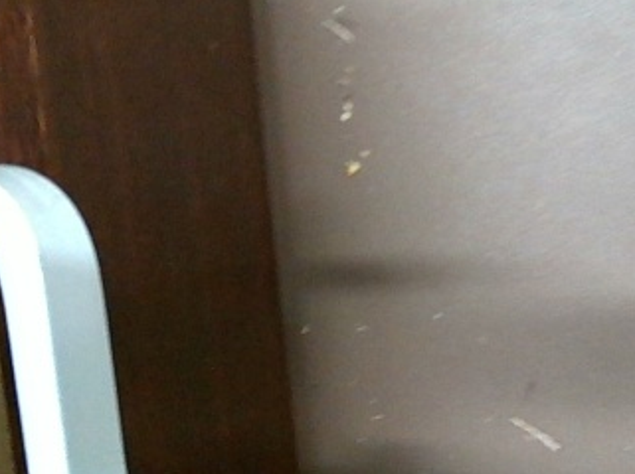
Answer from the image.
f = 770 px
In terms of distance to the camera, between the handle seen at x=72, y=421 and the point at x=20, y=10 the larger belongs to the point at x=20, y=10.
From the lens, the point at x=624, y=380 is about 0.225 m away.
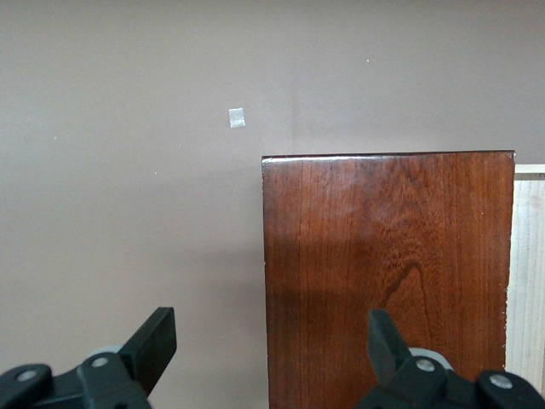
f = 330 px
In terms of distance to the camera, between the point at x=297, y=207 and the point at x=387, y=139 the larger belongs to the point at x=387, y=139.
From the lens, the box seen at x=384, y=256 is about 0.345 m away.
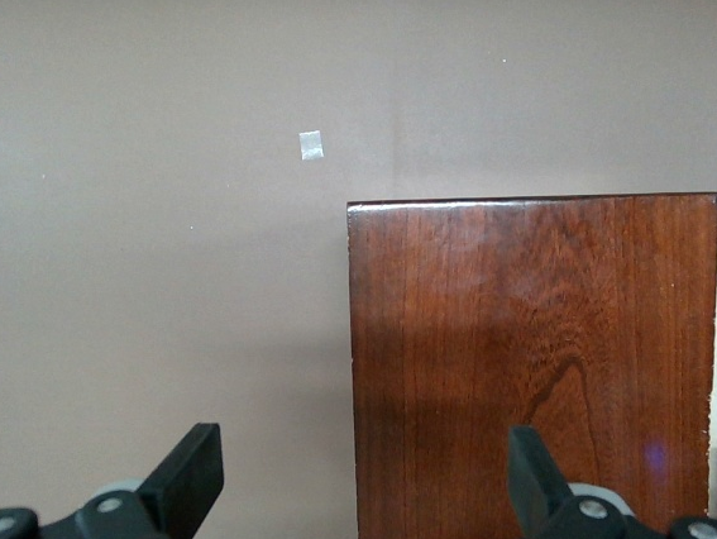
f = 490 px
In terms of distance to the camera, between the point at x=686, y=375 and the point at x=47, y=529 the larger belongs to the point at x=686, y=375.
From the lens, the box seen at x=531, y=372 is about 0.344 m away.
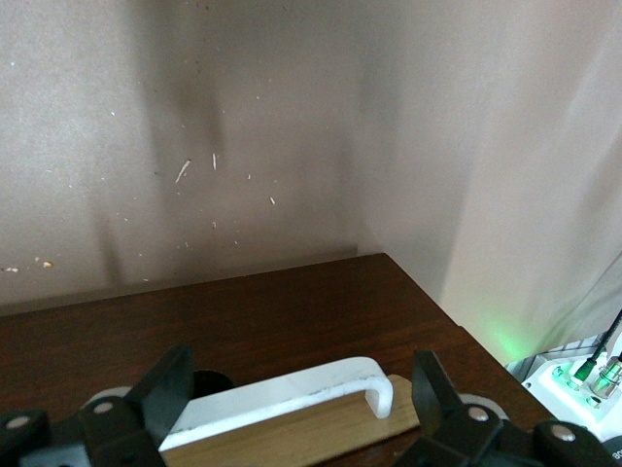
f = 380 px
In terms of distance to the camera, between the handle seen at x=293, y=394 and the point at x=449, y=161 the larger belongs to the point at x=449, y=161.
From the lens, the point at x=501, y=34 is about 0.280 m away.
